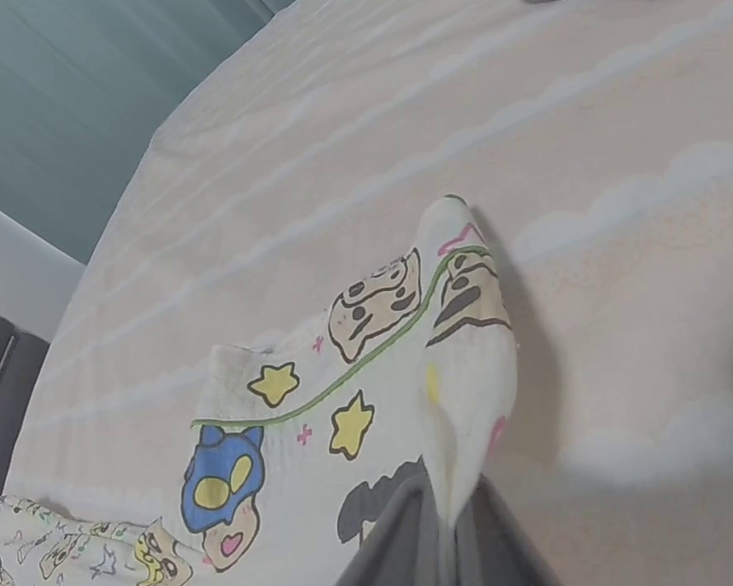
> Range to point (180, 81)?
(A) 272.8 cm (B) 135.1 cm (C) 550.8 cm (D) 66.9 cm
(B) 135.1 cm
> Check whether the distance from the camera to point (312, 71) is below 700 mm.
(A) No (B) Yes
(B) Yes
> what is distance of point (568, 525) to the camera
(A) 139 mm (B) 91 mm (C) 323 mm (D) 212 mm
(B) 91 mm
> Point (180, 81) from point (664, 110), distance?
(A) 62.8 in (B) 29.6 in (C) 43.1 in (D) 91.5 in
(A) 62.8 in
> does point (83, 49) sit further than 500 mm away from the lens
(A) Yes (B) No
(A) Yes
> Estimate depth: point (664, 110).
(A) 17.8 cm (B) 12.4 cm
(B) 12.4 cm
